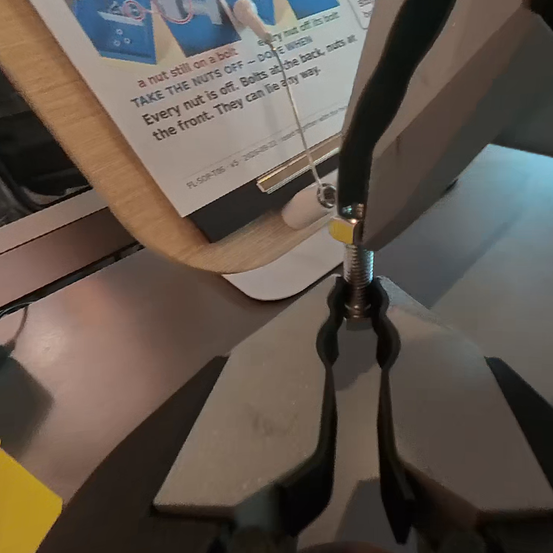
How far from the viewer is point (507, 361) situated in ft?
0.65

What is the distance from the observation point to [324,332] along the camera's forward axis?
0.10m

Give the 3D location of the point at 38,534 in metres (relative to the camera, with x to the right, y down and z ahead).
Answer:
(-0.098, 0.114, 0.190)

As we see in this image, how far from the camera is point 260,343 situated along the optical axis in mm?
101

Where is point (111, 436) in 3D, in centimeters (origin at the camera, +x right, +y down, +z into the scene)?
(-8.7, 9.3, 24.3)

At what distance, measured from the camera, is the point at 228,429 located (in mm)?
78

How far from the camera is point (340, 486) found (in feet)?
0.58

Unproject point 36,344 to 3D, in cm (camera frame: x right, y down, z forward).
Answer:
(-16.3, 5.4, 33.0)

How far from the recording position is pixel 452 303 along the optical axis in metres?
0.24

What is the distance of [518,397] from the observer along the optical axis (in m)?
0.07

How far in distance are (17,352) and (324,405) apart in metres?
0.31

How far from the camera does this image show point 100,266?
1.318ft

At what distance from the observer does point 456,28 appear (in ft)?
0.28
